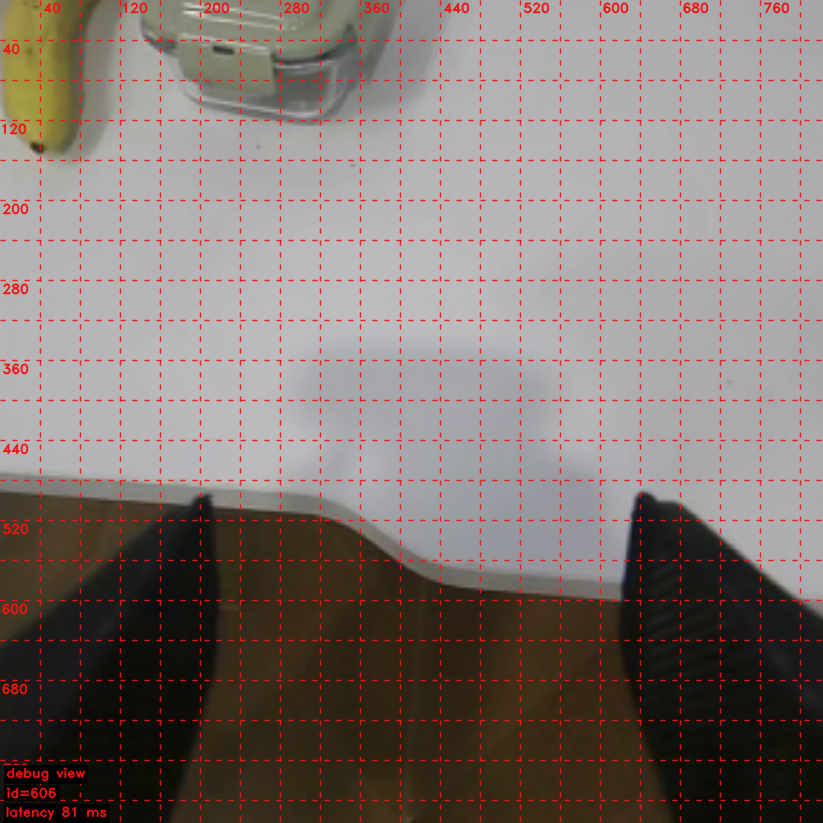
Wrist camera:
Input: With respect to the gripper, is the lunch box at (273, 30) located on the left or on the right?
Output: left
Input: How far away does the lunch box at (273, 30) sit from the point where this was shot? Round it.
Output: 41 cm
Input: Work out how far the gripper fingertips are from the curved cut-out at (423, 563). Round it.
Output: 22 cm
